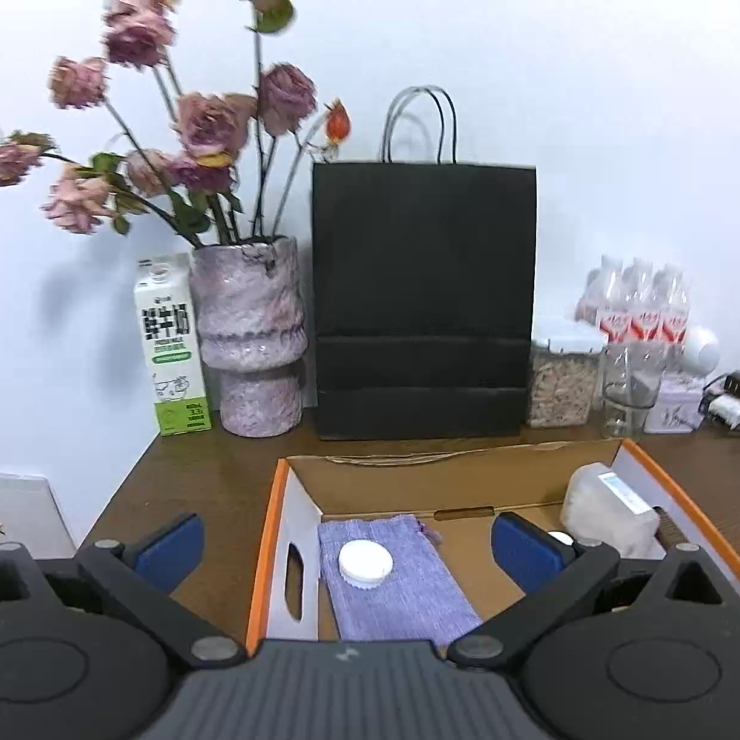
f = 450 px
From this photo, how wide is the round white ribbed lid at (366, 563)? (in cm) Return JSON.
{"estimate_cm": 4.3}
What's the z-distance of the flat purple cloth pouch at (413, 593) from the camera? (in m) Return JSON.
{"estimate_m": 0.320}
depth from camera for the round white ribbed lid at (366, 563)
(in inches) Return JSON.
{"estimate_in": 13.1}
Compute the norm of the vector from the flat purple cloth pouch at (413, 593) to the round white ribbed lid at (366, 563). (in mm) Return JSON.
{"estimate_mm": 44}
